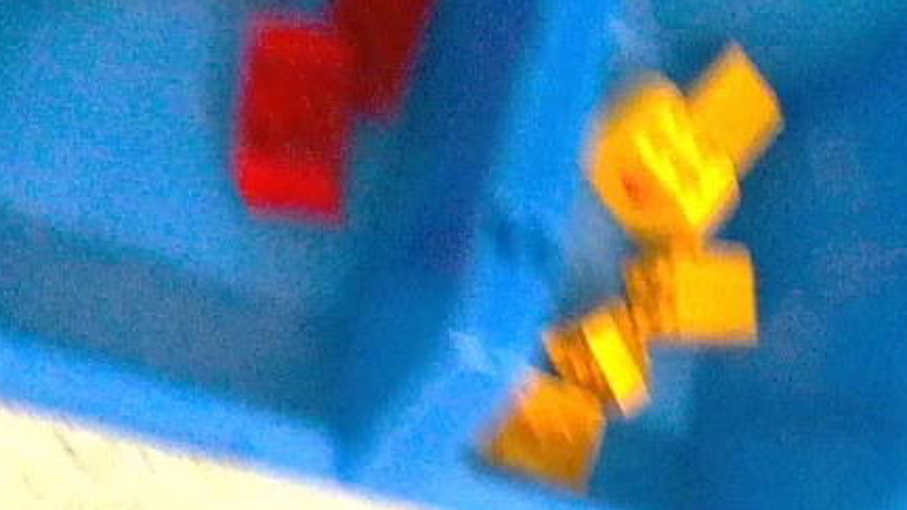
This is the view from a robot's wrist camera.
Query: Does a band rising from the image's bottom edge touch the orange lego @ x=549, y=437 before it touches the red lego @ x=292, y=137?
[A] yes [B] no
Result: A
Query: From the camera's view, which of left or right makes the statement 'the orange lego @ x=549, y=437 lies to the ___ of the yellow brick @ x=735, y=108' true?
[A] left [B] right
Result: A
Query: Which border of the image, left or right, is farther from the yellow brick @ x=735, y=108?
[A] left [B] right
Result: A
Query: In the image, which direction should the red lego @ x=292, y=137 be nudged to increase its distance from the orange lego @ x=549, y=437, right or left?
[A] right [B] left
Result: B
Query: If I flick the red lego @ x=292, y=137 sideways toward whichever left-or-right border of the image is closest, does it go left or right?
[A] right [B] left
Result: B
